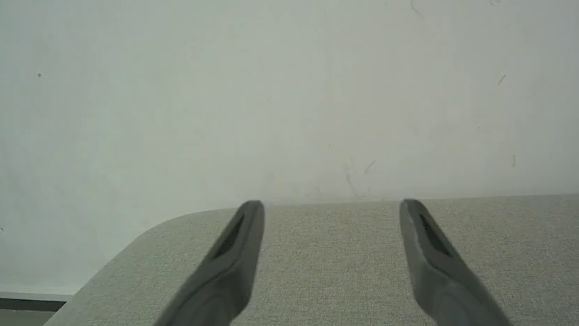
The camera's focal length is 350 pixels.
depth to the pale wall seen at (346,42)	48 cm
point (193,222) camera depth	51 cm
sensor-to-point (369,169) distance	57 cm
